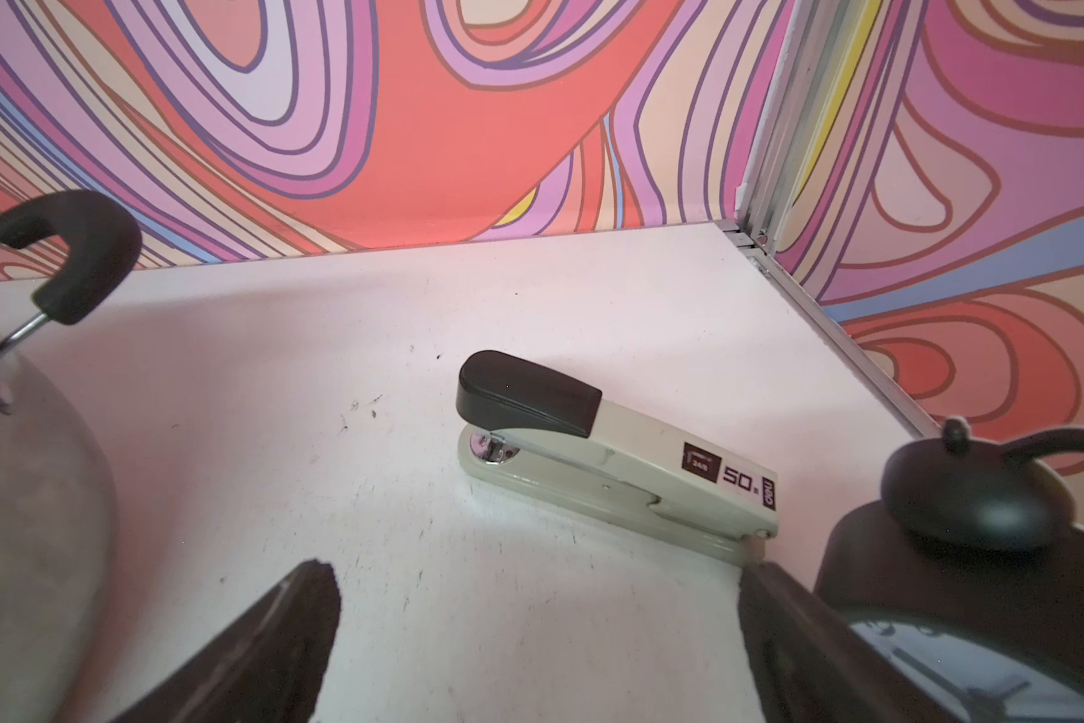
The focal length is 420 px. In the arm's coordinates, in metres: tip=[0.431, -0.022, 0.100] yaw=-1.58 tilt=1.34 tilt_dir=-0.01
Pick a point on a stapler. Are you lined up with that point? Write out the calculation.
Stapler: at (615, 467)
Where the gripper would land if it went straight down: (544, 704)
Offset right in the image ≈ 0.030 m
Offset up in the image ≈ 0.071 m
Image right, in the arm's axes = (cos(yaw), sin(yaw)) = (cos(-1.58), sin(-1.58)) = (-0.009, -1.000)
Image up, in the arm's axes = (-sin(yaw), cos(yaw)) = (1.000, -0.009)
Move = offset right × image right + offset up × image up = 0.030 × (-0.009, -1.000) + 0.071 × (1.000, -0.009) = (0.071, -0.031) m
New position = tip + move = (0.431, -0.022) + (0.071, -0.031) = (0.502, -0.053) m
Length of the move = √(0.071² + (-0.031)²) = 0.077 m
Lined up (within 0.02 m)? 0.077 ≥ 0.02, so no
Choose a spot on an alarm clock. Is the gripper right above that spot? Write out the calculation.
Alarm clock: at (971, 590)
Where the gripper would land if it went straight down: (544, 704)
Offset right in the image ≈ 0.109 m
Offset up in the image ≈ 0.005 m
Image right, in the arm's axes = (cos(yaw), sin(yaw)) = (cos(-1.58), sin(-1.58)) = (-0.009, -1.000)
Image up, in the arm's axes = (-sin(yaw), cos(yaw)) = (1.000, -0.009)
Move = offset right × image right + offset up × image up = 0.109 × (-0.009, -1.000) + 0.005 × (1.000, -0.009) = (0.004, -0.109) m
New position = tip + move = (0.431, -0.022) + (0.004, -0.109) = (0.435, -0.131) m
Length of the move = √(0.004² + (-0.109)²) = 0.109 m
Lined up (within 0.02 m)? 0.109 ≥ 0.02, so no
